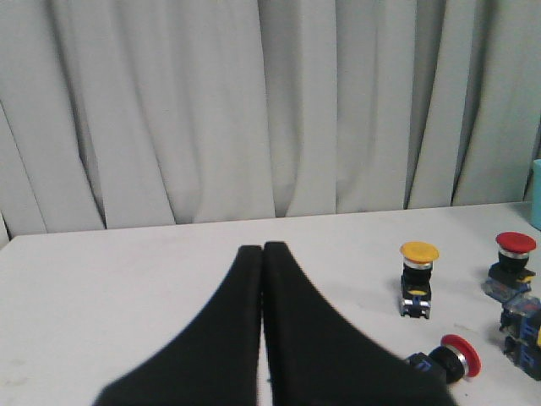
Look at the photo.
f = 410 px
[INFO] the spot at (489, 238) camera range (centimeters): 61.7
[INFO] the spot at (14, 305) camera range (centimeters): 50.0
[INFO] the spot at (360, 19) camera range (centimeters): 58.1
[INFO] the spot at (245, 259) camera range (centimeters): 11.5
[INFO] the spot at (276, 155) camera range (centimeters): 65.1
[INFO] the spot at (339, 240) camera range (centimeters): 63.0
